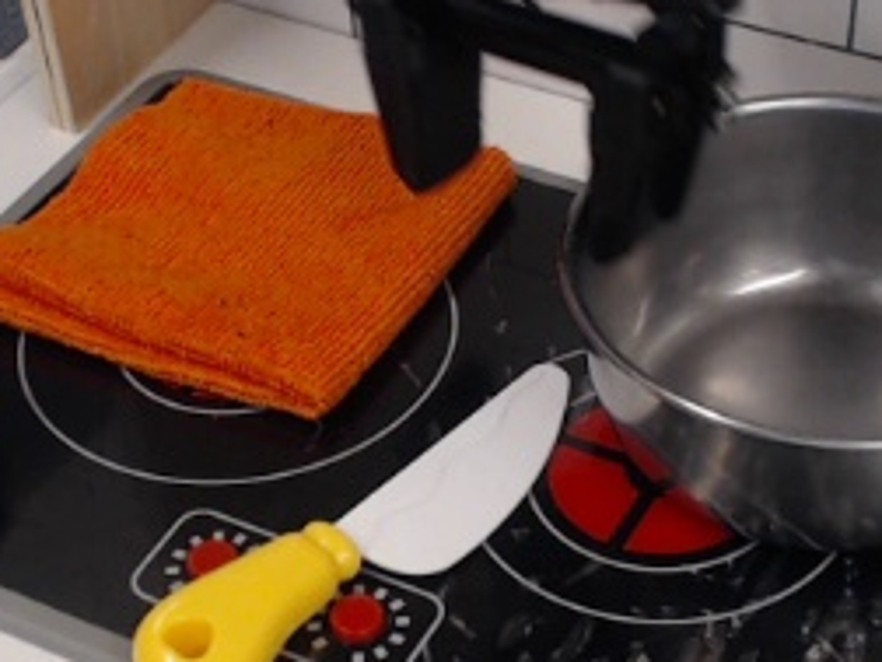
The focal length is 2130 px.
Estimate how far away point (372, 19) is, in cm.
48.0
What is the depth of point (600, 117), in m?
0.45
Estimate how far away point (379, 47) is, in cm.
48.3
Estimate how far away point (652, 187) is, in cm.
48.0
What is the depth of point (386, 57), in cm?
48.4
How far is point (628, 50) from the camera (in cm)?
44.9
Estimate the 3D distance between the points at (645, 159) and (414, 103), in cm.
6.6
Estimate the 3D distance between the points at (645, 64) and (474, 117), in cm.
7.8
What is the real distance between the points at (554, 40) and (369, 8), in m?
0.05
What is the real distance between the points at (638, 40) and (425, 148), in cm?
7.3
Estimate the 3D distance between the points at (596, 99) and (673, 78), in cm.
1.7
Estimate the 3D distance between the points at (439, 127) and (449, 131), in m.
0.005
